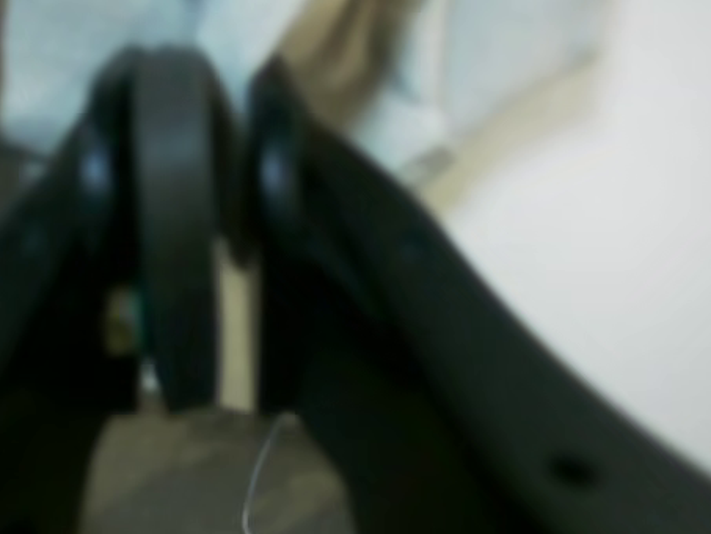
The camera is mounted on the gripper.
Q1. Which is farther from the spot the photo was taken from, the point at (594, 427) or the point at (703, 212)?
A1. the point at (703, 212)

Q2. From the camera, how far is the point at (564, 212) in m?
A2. about 0.125 m

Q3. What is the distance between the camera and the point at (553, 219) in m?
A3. about 0.125 m

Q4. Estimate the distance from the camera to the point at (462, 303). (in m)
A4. about 0.076 m

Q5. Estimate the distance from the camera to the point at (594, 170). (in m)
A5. about 0.123 m

